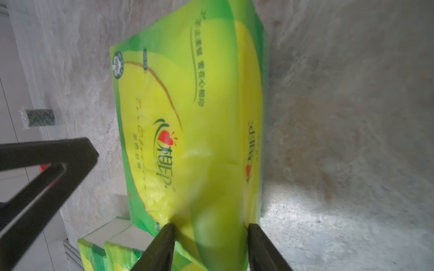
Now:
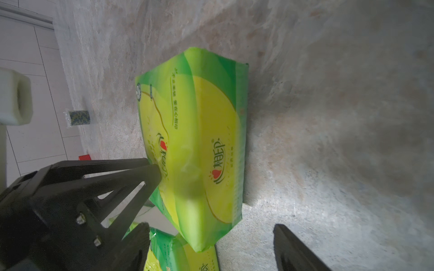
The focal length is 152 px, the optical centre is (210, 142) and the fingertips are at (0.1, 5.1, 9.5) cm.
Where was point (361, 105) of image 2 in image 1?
[412, 79]
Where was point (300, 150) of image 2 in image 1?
[329, 141]
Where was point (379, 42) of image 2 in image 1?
out of view
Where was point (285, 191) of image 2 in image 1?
[308, 192]
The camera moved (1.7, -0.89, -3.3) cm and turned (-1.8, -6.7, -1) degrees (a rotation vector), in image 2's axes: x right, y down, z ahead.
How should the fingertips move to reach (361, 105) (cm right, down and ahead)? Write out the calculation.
In image 1: (412, 79)
Lens distortion: small
With the camera's turn undone = (412, 79) rotated by (1.8, 6.7, 1) degrees = (476, 65)
Disparity in x = 476 − 361 = 115 px
Pixels from centre = 476 − 210 = 266 px
Depth = (focal length × move right − pixels from centre × move ahead) ÷ disparity = (152 × 1.7 − 266 × (-3.3)) ÷ 115 = (258.4 − (-877.8)) ÷ 115 = 1136.2 ÷ 115 = 9.9 cm
Right of the camera = (x − centre x) × depth ÷ focal length = (361 − 210) × 9.9 ÷ 152 = 9.8 cm
Down from the camera = (y − centre y) × depth ÷ focal length = (105 − 142) × 9.9 ÷ 152 = -2.4 cm
Offset = (right, down, depth) − fingertips = (9.8, -2.4, 9.9) − (0.1, 5.1, 9.5) = (9.7, -7.5, 0.4) cm
Between the fingers? no
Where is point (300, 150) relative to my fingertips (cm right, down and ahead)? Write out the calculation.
In image 1: (329, 141)
Lens distortion: small
With the camera's turn undone = (329, 141) rotated by (1.8, 6.7, 1) degrees = (361, 138)
Disparity in x = 361 − 300 = 61 px
Pixels from centre = 361 − 210 = 151 px
Depth = (focal length × move right − pixels from centre × move ahead) ÷ disparity = (152 × 1.7 − 151 × (-3.3)) ÷ 61 = (258.4 − (-498.3)) ÷ 61 = 756.7 ÷ 61 = 12.4 cm
Right of the camera = (x − centre x) × depth ÷ focal length = (300 − 210) × 12.4 ÷ 152 = 7.3 cm
Down from the camera = (y − centre y) × depth ÷ focal length = (150 − 142) × 12.4 ÷ 152 = 0.7 cm
Offset = (right, down, depth) − fingertips = (7.3, 0.7, 12.4) − (0.1, 5.1, 9.5) = (7.2, -4.4, 2.9) cm
Between the fingers? no
